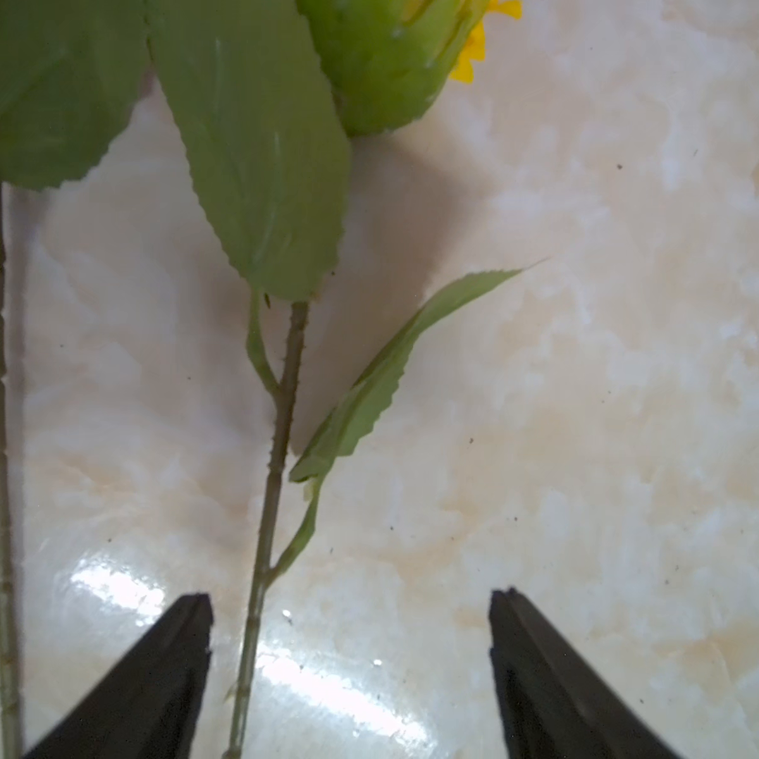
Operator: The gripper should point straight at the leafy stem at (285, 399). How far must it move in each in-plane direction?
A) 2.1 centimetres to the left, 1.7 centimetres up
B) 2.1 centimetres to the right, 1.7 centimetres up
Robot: A) 2.1 centimetres to the left, 1.7 centimetres up
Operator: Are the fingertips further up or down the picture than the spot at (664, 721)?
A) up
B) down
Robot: A) up
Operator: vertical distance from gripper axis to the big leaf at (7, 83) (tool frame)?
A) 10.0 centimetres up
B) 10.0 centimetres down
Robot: A) 10.0 centimetres up
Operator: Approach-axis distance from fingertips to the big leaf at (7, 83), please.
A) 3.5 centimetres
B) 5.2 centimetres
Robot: B) 5.2 centimetres
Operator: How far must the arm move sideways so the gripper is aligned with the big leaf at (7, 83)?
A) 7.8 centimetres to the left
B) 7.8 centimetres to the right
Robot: A) 7.8 centimetres to the left
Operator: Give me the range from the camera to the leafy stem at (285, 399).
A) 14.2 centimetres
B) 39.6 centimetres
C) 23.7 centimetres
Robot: A) 14.2 centimetres
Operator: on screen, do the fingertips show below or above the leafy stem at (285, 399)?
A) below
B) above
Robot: A) below
